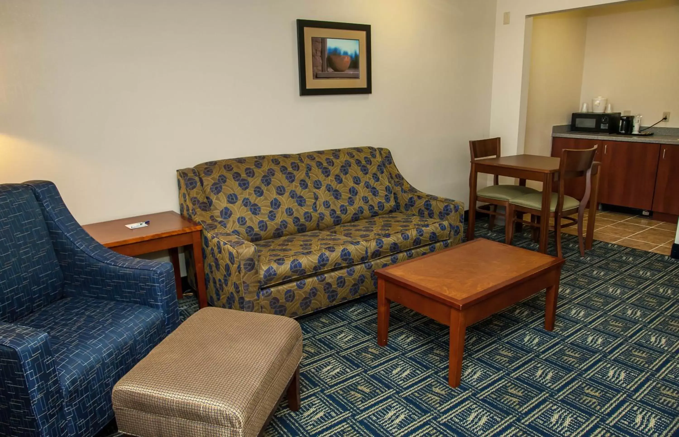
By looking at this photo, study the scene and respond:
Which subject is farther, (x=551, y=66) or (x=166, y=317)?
(x=551, y=66)

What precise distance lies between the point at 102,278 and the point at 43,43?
141 cm

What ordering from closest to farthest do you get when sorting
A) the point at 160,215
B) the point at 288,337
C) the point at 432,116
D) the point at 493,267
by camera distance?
the point at 288,337
the point at 493,267
the point at 160,215
the point at 432,116

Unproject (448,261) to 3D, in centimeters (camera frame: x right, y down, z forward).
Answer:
(60, 24, 259)

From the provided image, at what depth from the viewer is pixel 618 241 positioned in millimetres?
4148

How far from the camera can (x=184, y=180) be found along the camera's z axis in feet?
9.77

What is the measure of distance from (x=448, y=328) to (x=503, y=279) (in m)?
0.55

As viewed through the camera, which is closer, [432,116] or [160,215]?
[160,215]

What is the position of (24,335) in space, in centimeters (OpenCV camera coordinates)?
(-100, 37, 147)

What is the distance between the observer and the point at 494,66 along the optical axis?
186 inches

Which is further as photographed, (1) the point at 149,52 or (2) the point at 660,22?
(2) the point at 660,22

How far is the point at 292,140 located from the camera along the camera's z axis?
11.6ft

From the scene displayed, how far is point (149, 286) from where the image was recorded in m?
2.02

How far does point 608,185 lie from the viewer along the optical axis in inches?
197

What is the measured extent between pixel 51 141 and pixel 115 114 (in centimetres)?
38

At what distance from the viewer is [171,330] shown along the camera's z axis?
2.08 m

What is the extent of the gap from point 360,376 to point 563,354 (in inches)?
42.2

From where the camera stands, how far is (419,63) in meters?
4.18

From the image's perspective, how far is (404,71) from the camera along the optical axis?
13.4 ft

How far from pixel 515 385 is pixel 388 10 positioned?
3066 mm

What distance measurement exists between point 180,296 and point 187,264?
23 cm

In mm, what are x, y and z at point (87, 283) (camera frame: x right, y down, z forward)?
(-1155, 300, 2141)

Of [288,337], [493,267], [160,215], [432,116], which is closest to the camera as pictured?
[288,337]
